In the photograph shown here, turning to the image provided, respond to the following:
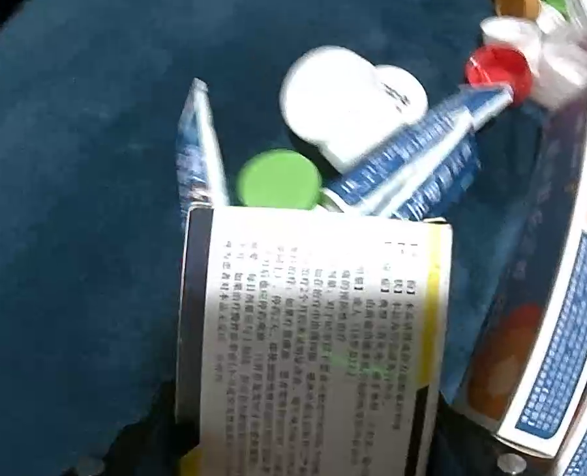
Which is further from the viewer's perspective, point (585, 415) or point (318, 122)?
point (318, 122)

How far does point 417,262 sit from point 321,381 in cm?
3.6

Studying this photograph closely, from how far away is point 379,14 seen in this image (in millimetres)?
196

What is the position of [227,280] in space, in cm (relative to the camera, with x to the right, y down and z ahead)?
(-1.6, 1.0, 9.4)

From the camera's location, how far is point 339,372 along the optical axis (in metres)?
0.09

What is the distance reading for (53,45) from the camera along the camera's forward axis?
226 mm

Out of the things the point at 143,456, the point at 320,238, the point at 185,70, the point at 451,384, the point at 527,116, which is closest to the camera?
the point at 143,456

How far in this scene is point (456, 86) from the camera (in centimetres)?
17.0

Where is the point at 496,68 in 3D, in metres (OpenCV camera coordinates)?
(0.091, -0.081, 0.156)

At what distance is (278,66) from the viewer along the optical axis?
0.19 metres

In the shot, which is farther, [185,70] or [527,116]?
[185,70]

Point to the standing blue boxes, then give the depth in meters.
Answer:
(576,295), 0.092 meters

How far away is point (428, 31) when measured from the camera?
0.19 meters

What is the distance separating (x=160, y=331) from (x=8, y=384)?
3.29 inches

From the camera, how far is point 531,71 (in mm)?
147

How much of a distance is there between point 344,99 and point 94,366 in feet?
0.45

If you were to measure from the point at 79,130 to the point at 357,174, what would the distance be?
0.15m

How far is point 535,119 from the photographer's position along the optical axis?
0.15 m
